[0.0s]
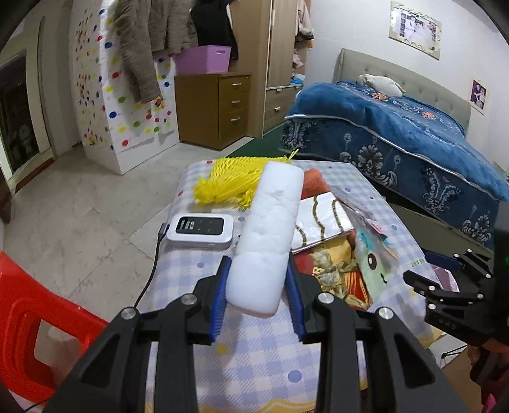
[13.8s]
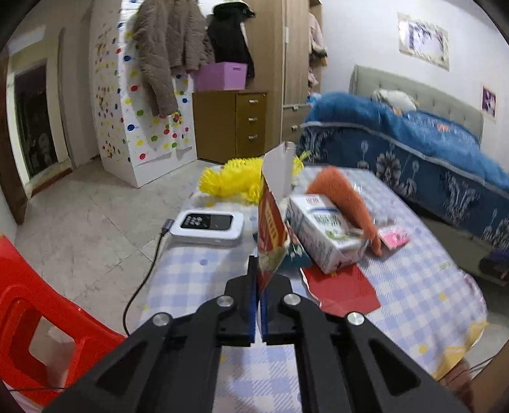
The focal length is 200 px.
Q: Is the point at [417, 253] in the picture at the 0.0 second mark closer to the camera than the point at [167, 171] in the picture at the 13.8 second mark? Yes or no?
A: yes
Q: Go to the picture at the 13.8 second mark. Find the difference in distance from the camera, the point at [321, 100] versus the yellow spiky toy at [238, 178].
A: 20.7 centimetres
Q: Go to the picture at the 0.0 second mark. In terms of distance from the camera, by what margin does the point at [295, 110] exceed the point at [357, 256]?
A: 33.3 centimetres
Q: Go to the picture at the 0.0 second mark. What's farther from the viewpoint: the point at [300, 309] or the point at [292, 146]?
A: the point at [292, 146]
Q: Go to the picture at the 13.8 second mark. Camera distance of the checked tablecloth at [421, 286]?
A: 17.8 centimetres
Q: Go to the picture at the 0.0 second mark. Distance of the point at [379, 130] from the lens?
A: 49.9 centimetres
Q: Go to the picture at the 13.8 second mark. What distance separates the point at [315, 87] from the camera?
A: 213.2 centimetres
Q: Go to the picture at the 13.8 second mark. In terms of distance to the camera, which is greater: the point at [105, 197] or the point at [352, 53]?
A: the point at [352, 53]
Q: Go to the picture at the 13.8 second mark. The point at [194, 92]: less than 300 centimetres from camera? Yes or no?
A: yes
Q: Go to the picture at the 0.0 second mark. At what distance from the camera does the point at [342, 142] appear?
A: 59.9 centimetres
